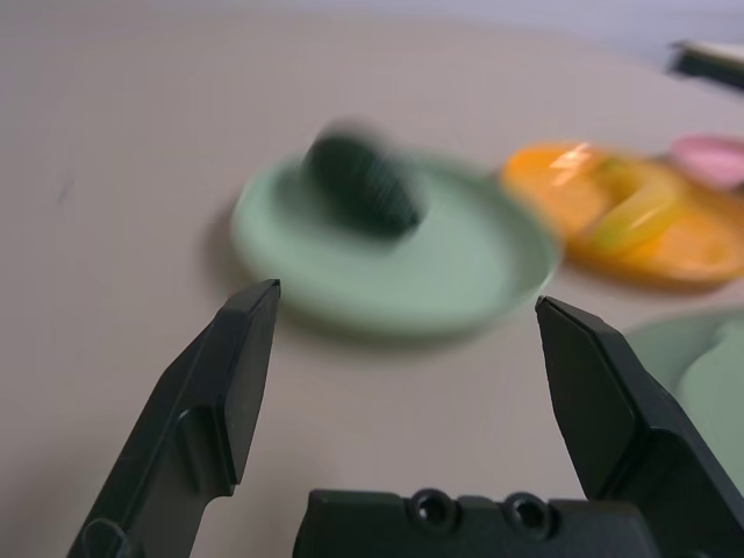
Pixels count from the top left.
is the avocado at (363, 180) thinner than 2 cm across nope
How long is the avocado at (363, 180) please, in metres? ~0.078 m
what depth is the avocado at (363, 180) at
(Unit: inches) ~10.5 in
